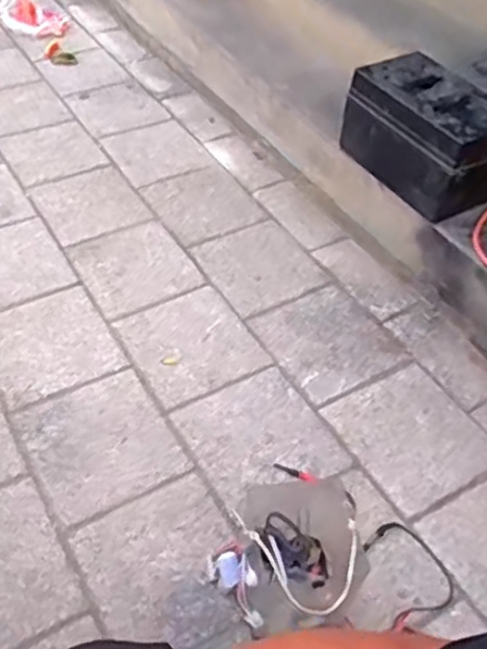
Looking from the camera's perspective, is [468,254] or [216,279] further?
[216,279]

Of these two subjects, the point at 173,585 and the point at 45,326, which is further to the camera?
the point at 45,326

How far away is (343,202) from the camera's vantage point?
1631mm

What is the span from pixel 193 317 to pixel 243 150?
23.38 inches

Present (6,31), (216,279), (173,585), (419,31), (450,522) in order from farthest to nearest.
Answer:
(6,31) → (419,31) → (216,279) → (450,522) → (173,585)

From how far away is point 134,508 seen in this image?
3.734 ft

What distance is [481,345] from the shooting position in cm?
138.7

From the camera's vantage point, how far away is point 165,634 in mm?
1010

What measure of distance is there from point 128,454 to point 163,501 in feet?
0.349

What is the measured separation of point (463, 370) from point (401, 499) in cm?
31.1

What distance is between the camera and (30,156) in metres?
1.749

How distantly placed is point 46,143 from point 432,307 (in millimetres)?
1074

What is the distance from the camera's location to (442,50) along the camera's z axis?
64.72 inches

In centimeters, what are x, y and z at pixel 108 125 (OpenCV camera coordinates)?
(-37.7, -55.7, 185.0)

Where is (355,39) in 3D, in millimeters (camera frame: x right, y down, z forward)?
(292, -750, 1765)

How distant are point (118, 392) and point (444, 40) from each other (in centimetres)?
113.8

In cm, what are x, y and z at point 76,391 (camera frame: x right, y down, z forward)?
(-31.2, 12.2, 126.7)

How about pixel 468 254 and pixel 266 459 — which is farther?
pixel 468 254

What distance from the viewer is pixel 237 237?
1579 millimetres

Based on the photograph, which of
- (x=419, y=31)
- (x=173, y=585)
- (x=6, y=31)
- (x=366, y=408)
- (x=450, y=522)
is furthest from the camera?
(x=6, y=31)

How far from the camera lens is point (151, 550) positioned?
109.1 centimetres

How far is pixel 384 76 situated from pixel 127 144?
69.2 cm

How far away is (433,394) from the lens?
132.0cm
